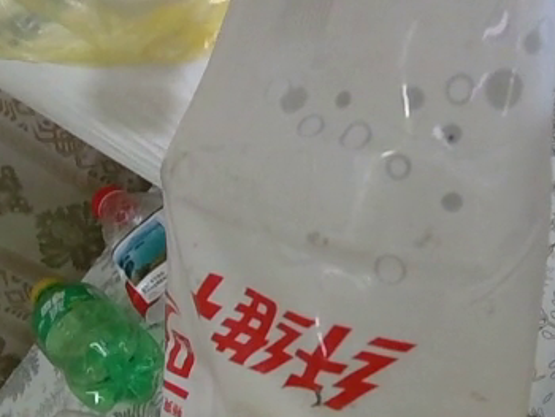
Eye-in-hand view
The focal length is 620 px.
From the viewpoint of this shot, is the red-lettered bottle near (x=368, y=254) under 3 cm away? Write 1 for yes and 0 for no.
0
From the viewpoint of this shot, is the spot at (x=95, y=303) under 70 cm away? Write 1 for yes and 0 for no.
1
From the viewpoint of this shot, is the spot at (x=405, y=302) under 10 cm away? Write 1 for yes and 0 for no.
1
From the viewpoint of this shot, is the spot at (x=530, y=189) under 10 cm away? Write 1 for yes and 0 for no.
1
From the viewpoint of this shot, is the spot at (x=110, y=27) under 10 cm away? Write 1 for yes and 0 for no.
0
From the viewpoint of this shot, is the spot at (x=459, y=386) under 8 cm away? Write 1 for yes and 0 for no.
1
